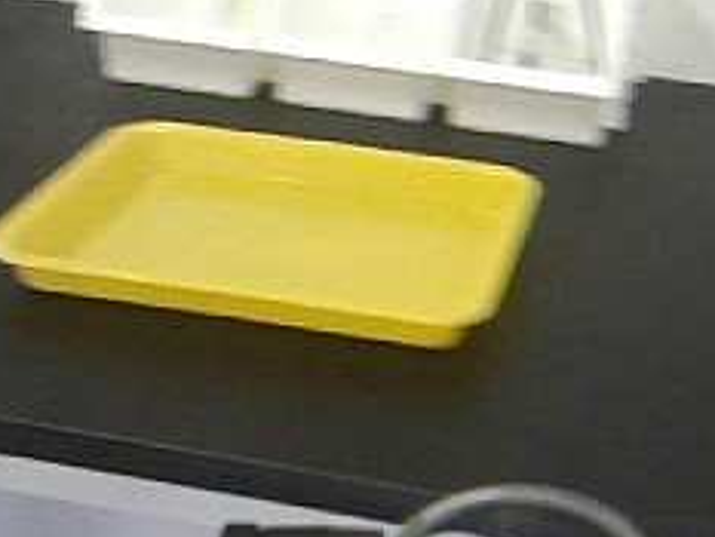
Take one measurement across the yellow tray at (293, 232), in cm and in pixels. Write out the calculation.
Actual size ≈ 33.6 cm
Edge pixels: (29, 195), (512, 263)
Apparent size = √((512 − 29)² + (263 − 195)²) = 488 px
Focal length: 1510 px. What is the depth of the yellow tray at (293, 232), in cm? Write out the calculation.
Depth = focal length × actual size / apparent size = 1510 × 33.6 / 488 = 104.0 cm
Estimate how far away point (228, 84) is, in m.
1.32
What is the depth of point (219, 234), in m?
1.07
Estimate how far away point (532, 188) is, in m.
1.10
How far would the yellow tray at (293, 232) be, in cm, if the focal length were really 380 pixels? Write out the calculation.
Depth = focal length × actual size / apparent size = 380 × 33.6 / 488 = 26.2 cm
